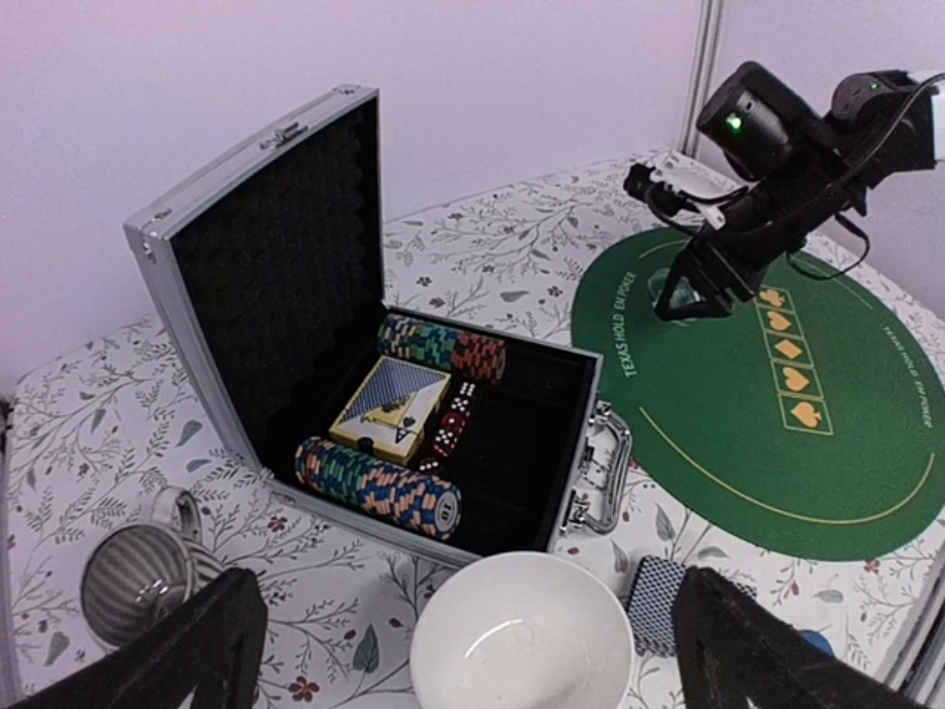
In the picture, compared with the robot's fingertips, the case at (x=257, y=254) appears higher.
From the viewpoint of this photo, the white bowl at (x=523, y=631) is 27.0 centimeters away.
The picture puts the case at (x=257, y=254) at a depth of 26.6 centimeters.
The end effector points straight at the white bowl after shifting 3.3 centimeters right and 18.4 centimeters down.
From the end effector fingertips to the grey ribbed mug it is 28.7 centimeters.
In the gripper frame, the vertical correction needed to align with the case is 2.0 centimeters up.
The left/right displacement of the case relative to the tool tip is 12.1 centimeters left.
